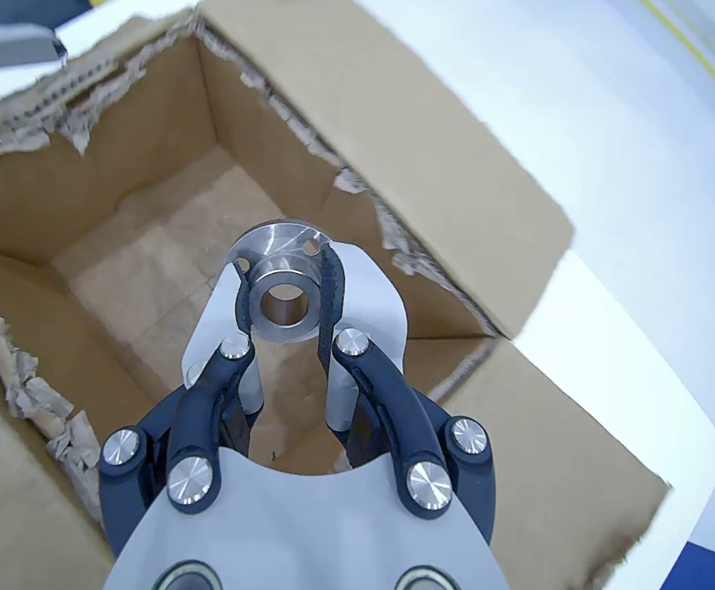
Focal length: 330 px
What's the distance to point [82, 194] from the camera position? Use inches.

approx. 9.4 inches

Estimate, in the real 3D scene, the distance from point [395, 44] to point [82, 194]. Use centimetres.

approx. 28.0 centimetres

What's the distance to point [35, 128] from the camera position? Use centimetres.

approx. 16.6 centimetres

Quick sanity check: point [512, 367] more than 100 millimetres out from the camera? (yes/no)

yes

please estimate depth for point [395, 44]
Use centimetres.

approx. 22.7 centimetres

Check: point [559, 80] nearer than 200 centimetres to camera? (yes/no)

yes

